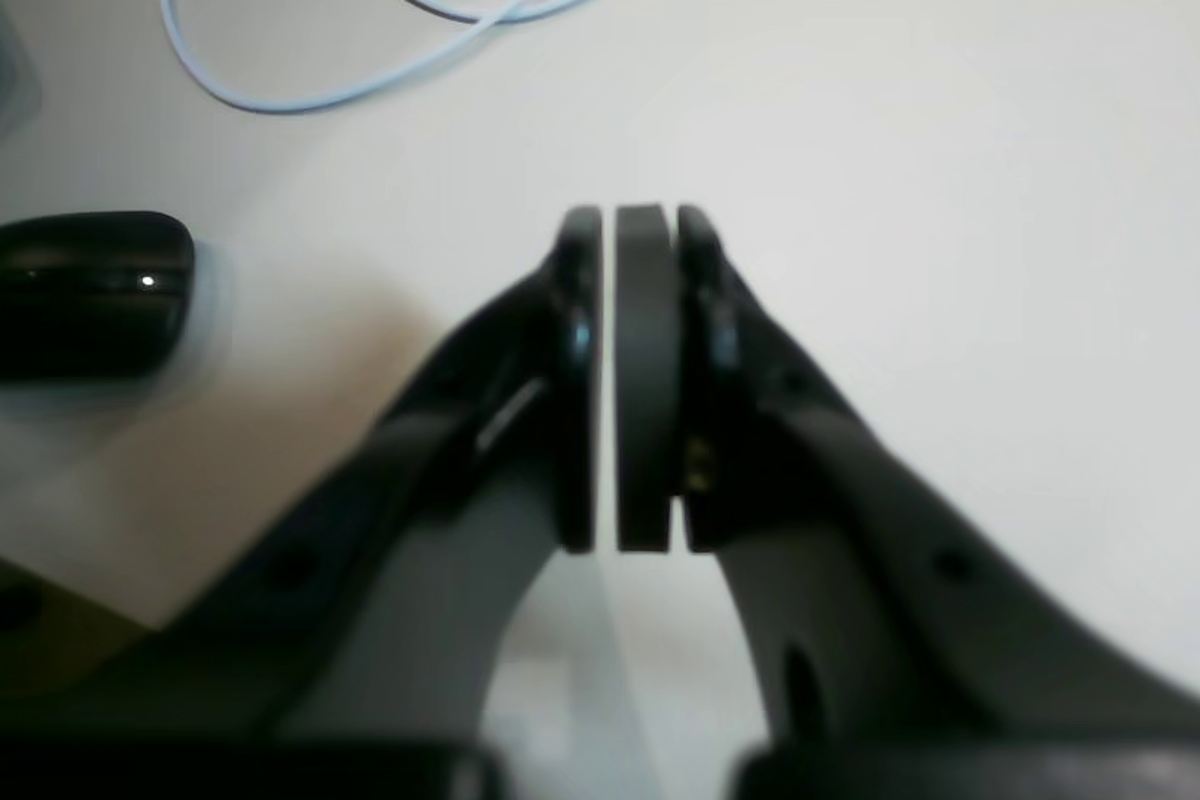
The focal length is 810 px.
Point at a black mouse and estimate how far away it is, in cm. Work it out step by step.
Position in the image: (55, 295)
Opposite edges: (52, 216), (61, 383)
Size in the image = sqrt((61 - 52)^2 + (383 - 216)^2) = 167 px
True size: about 5.7 cm
Distance = focal length * true size / size in the image = 810 * 5.7 / 167 = 27.6 cm
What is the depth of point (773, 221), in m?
0.224
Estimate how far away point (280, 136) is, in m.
0.296
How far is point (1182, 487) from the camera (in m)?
0.174
